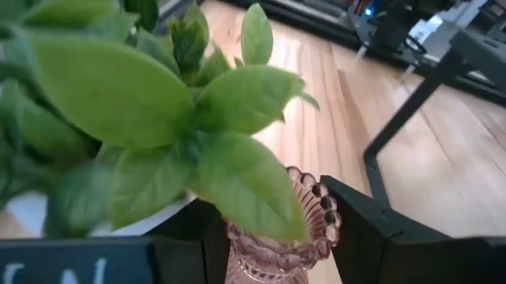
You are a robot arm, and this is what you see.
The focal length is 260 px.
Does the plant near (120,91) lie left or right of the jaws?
left

